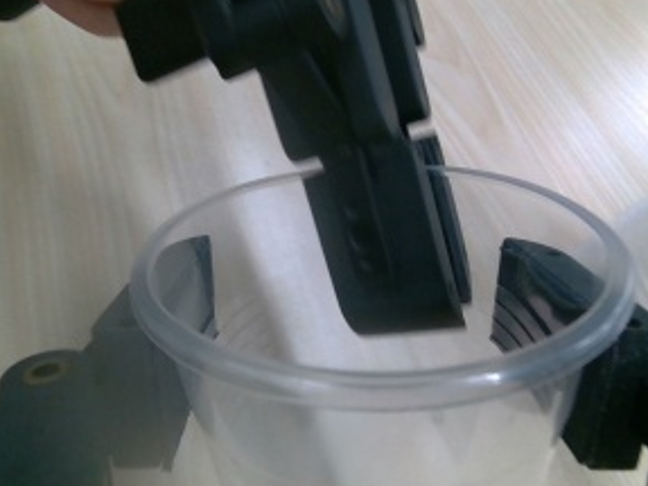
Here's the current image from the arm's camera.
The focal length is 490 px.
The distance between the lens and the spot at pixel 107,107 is 211 millimetres.
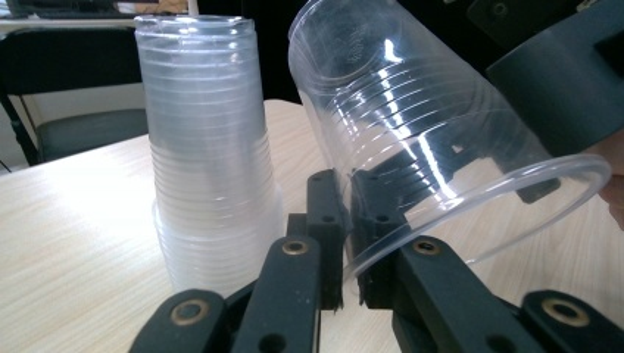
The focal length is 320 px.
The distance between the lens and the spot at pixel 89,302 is 227 millimetres.
